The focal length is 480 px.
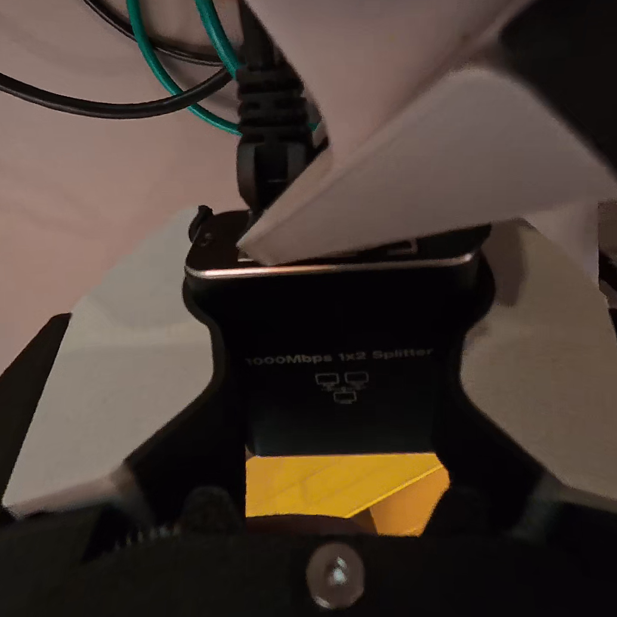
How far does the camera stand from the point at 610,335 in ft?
0.26

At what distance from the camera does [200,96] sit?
0.23m

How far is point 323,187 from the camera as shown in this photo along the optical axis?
5.3 centimetres

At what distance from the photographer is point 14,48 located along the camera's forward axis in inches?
9.18

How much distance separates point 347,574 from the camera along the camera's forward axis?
0.180 feet

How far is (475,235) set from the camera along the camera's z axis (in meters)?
0.08

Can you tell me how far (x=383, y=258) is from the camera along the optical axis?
0.264ft

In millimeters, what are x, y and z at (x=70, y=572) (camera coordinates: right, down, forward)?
(-25, 27, 59)

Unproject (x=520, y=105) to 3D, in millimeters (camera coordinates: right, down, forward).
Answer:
(15, -14, 31)

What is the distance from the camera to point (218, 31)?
183mm

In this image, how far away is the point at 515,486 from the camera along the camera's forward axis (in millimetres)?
66
